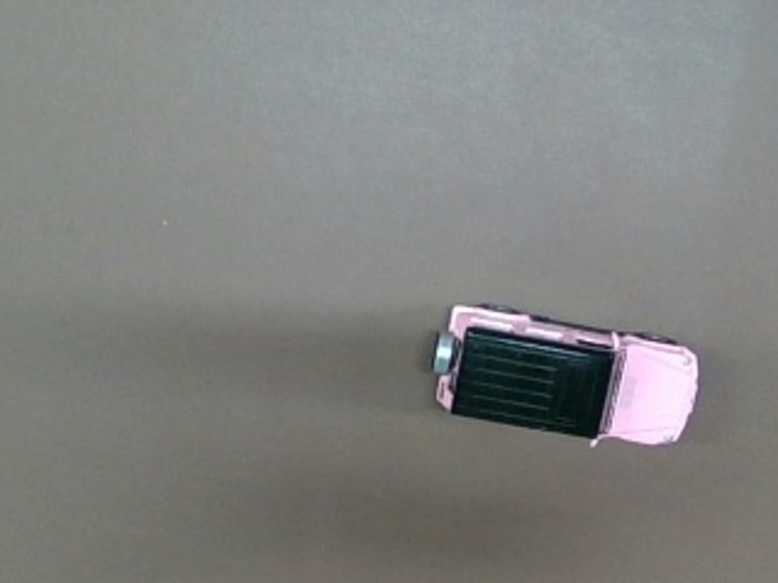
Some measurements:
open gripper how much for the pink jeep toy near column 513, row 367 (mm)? I'd say 50 mm.
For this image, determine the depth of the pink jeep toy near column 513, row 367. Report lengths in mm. I'd estimate 432 mm.
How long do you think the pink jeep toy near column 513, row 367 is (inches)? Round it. About 5 in.
